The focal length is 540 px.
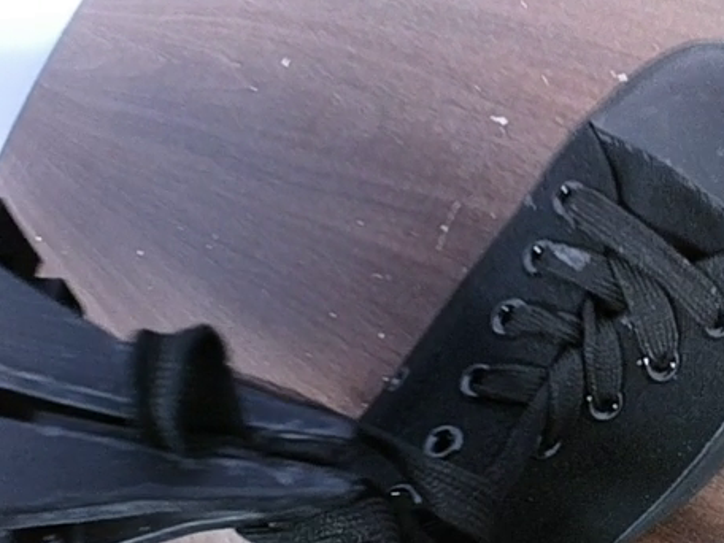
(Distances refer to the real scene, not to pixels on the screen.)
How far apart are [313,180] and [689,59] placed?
0.153 metres

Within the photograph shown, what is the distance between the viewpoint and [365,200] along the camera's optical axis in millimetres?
208

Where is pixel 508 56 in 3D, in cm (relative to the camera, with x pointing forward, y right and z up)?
(19.2, 5.7, 8.3)

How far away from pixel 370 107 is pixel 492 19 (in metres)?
0.063

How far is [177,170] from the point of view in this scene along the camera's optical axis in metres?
0.276

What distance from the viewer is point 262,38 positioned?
0.883 feet

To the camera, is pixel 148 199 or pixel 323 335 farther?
pixel 148 199

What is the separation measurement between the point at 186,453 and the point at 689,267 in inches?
4.13

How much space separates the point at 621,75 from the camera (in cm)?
16.6

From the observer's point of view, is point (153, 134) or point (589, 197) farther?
point (153, 134)

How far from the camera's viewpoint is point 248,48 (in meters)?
0.273

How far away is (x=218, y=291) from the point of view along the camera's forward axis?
0.773 feet

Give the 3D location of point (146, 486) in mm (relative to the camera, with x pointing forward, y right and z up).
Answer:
(66, -29, -29)

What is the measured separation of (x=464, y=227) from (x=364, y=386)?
0.065m

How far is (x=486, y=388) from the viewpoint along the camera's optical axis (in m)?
0.115

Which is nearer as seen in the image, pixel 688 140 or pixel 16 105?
pixel 688 140

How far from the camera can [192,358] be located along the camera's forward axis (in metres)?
0.065

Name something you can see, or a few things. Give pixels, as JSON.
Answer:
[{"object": "lace strand", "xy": [467, 488]}]
